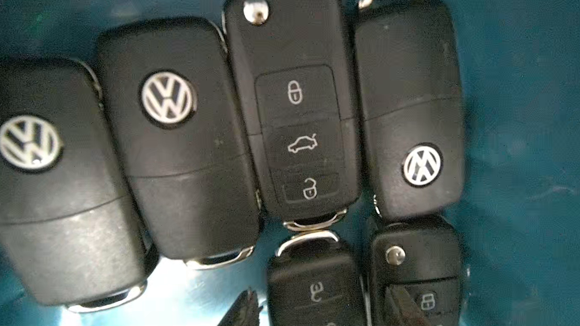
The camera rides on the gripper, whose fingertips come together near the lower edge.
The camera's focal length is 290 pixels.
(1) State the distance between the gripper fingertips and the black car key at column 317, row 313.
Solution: Around 0.3 cm
